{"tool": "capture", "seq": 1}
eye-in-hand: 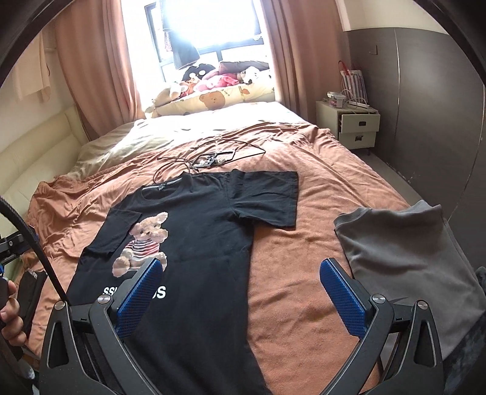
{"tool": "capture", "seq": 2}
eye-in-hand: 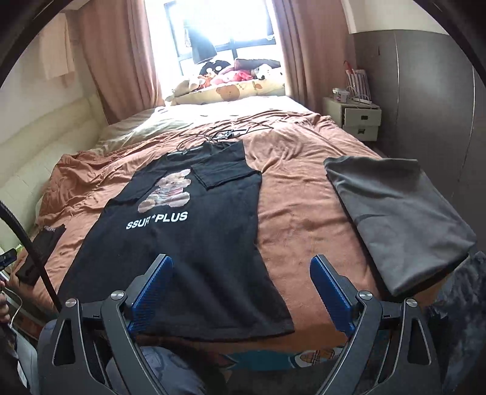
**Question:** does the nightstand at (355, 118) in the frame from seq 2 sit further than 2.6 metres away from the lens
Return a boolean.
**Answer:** false

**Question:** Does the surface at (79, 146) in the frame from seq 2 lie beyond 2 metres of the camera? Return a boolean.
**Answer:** false

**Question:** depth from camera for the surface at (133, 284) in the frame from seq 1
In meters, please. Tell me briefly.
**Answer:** 0.083 metres or so.

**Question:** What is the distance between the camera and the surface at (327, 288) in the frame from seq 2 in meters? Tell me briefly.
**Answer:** 0.089 metres or so.

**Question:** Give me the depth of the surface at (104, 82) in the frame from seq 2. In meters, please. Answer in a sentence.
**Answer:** That's 1.310 metres.

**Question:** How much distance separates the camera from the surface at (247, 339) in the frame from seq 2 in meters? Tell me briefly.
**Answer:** Close to 0.190 metres.

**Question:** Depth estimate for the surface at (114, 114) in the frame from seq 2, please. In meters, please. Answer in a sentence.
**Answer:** It's about 1.519 metres away.

